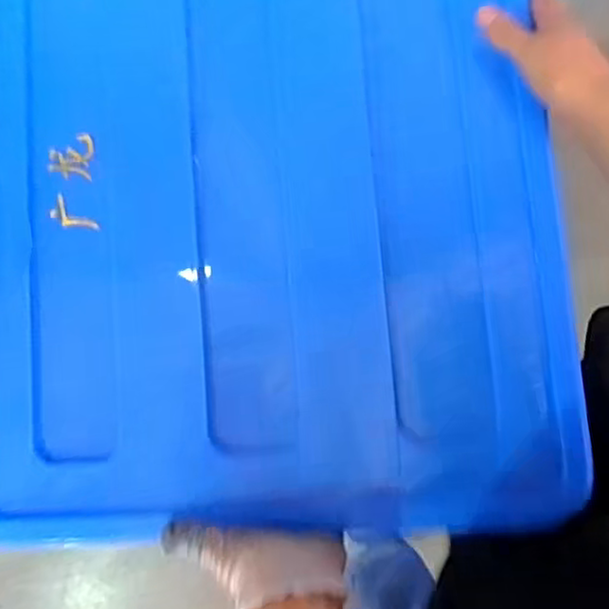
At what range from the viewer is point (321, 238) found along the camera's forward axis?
525mm

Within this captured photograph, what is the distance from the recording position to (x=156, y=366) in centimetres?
55.9

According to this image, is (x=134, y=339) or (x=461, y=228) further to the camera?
(x=134, y=339)

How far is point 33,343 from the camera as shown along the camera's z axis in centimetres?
57.9

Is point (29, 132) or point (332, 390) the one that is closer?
point (332, 390)

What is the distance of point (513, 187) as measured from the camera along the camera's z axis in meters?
0.484

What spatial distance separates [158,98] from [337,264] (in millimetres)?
214

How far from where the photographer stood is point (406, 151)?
51.0 cm

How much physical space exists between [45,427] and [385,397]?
288 millimetres

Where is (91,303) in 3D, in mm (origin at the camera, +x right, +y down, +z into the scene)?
(-179, -4, 570)

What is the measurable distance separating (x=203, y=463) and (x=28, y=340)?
185 millimetres

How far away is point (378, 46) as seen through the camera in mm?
516

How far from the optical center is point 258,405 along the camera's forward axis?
0.532 m

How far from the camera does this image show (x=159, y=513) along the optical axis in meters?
0.551

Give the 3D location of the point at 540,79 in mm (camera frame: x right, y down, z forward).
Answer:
(166, -158, 437)

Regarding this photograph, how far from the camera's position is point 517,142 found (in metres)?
0.482

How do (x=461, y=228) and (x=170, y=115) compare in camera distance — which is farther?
(x=170, y=115)

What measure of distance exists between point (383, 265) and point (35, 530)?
353 mm

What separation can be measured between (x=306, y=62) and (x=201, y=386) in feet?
0.916

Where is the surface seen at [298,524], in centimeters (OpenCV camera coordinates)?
(-0.3, 16.0, 51.3)

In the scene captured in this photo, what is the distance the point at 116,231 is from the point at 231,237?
10.5 cm
